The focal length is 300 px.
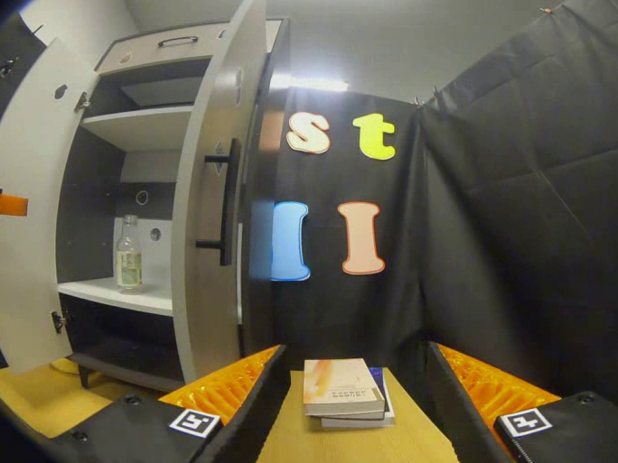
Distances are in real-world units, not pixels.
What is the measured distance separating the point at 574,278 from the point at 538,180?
314 mm

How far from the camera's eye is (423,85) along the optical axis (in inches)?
53.44

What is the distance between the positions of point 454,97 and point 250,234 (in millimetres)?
1072

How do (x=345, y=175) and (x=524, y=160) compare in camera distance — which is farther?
(x=345, y=175)

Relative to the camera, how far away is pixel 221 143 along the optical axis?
0.34m

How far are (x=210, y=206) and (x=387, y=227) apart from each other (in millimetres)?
915

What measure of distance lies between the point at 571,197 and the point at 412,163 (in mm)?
802

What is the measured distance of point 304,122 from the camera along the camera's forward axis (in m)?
1.15

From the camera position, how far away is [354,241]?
1077 millimetres

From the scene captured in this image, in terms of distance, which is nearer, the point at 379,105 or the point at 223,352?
the point at 223,352

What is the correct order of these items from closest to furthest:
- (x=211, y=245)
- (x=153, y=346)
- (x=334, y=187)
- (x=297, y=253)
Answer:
(x=211, y=245) < (x=153, y=346) < (x=297, y=253) < (x=334, y=187)

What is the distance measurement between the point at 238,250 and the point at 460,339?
79.6 centimetres

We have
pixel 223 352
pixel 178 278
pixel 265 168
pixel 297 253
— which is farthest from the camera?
pixel 297 253

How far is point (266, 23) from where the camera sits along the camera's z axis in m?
0.57

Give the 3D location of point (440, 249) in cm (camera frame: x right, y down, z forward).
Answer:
(48.1, 7.8, 97.7)

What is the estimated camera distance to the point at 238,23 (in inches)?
11.02

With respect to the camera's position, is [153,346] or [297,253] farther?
[297,253]

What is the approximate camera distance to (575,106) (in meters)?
0.42

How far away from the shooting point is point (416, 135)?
1.25 meters

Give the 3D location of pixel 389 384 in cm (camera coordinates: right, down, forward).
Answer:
(24.5, 58.2, 80.1)

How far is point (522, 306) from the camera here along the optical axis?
0.60 metres

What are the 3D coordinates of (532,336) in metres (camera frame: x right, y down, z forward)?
(0.578, 0.329, 0.546)

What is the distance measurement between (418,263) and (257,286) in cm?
74.1
